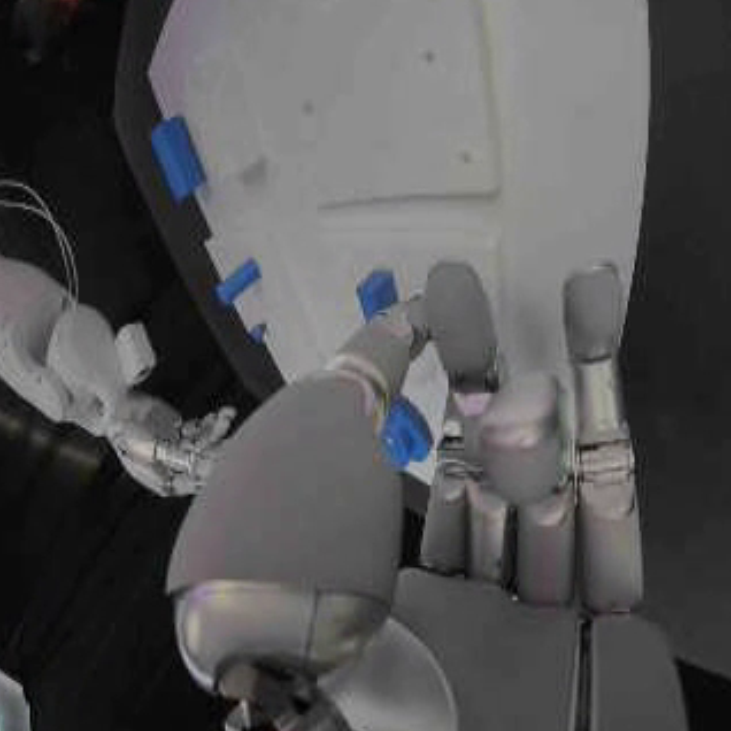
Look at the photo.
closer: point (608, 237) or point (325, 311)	Point (608, 237).
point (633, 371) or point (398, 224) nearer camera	Point (633, 371).
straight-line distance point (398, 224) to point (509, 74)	74 millimetres.
